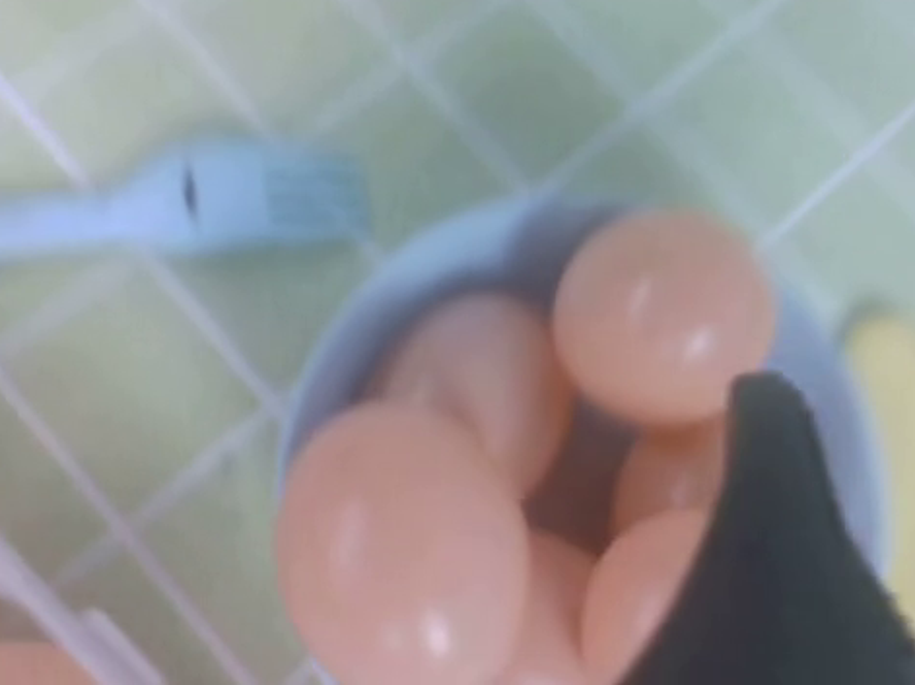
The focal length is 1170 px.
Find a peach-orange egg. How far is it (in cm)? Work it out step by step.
Location: (399, 521)
Endpoints: (276, 544), (527, 544)
Span in pixels = 527 - 276 = 251 px
Physical span ≈ 4.4 cm
Distance from the camera = focal length * physical span / span in pixels = 1170 * 4.4 / 251 = 20.5 cm
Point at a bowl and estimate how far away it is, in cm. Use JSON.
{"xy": [515, 243], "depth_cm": 25.5}
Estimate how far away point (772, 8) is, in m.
0.339
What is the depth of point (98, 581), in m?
0.254
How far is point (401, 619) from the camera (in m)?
0.201
